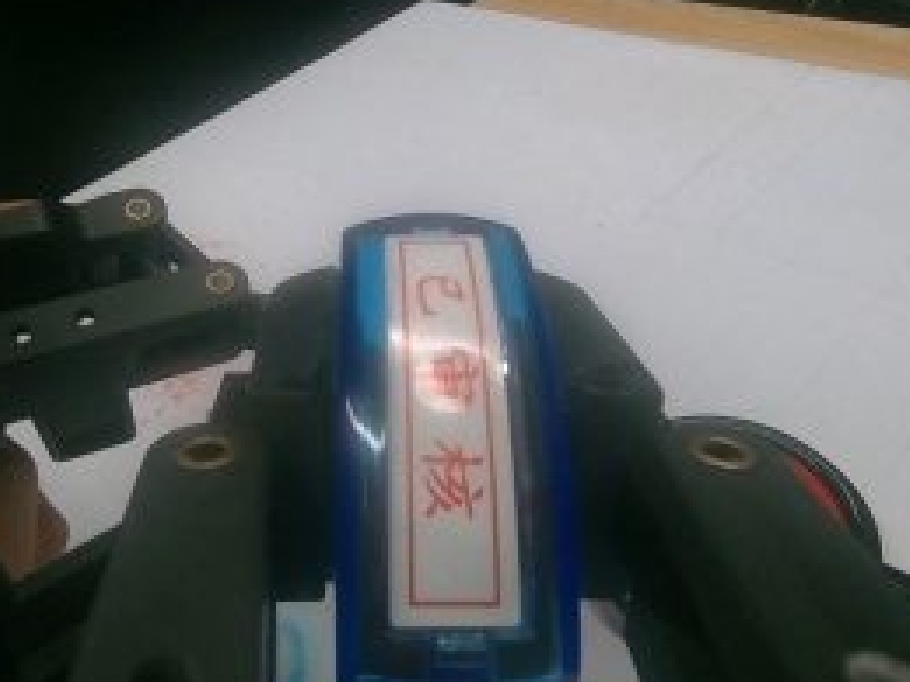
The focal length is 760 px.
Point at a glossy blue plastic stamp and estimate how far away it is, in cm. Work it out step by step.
Pixel: (456, 529)
Edges: (341, 473), (568, 473)
Size in pixels = 568 − 341 = 227 px
True size ≈ 2.3 cm
Distance = focal length × true size / size in pixels = 760 × 2.3 / 227 = 7.7 cm
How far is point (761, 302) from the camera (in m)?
0.267
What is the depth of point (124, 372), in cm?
12.9
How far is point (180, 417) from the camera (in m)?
0.280
